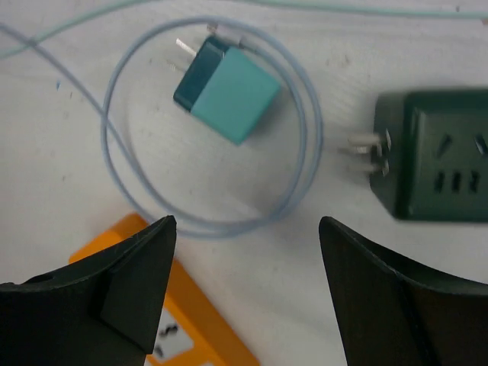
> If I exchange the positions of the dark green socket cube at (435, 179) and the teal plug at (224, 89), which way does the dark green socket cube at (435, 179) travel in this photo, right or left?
Left
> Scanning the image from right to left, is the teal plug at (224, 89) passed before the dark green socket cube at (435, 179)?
No
